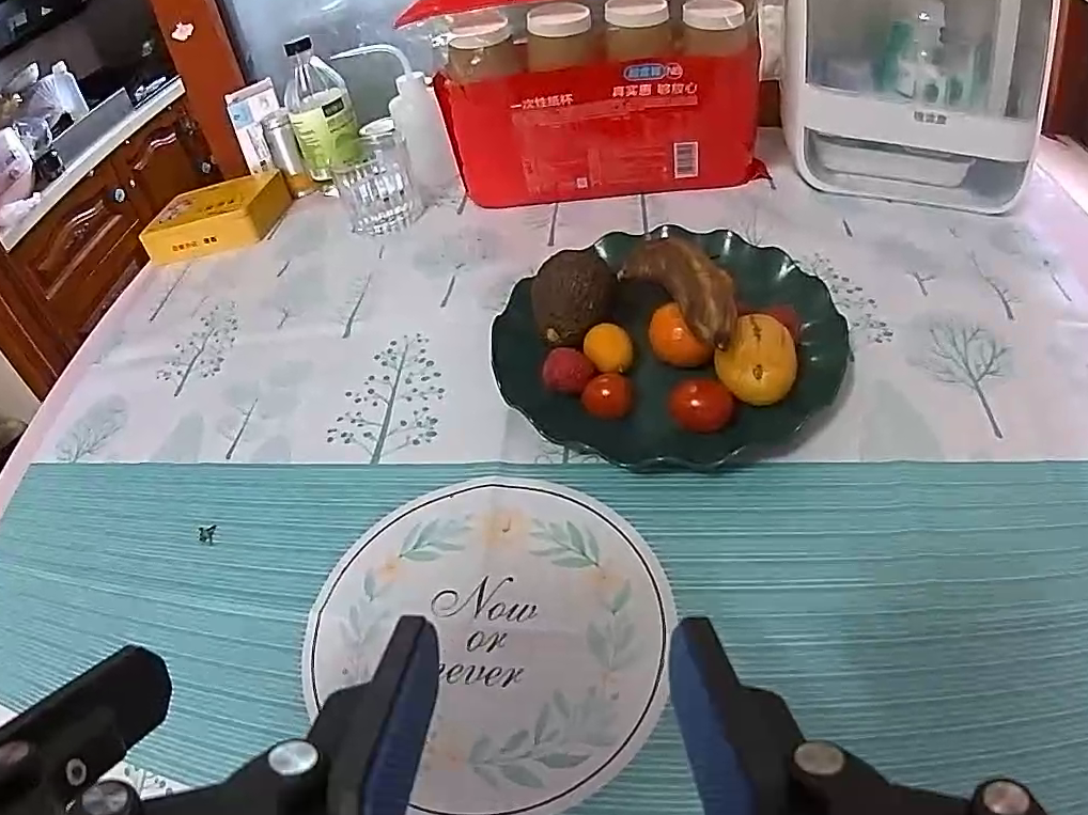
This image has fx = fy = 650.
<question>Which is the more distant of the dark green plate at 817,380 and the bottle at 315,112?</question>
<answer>the bottle</answer>
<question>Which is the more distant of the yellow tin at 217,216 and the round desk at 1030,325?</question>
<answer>the yellow tin</answer>
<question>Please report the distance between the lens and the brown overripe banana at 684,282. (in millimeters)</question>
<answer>379mm</answer>
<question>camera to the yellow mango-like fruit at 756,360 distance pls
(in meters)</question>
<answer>0.368m</answer>
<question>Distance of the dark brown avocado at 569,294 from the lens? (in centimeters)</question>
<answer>42.3cm</answer>
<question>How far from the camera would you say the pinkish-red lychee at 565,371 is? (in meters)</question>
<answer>0.409m</answer>
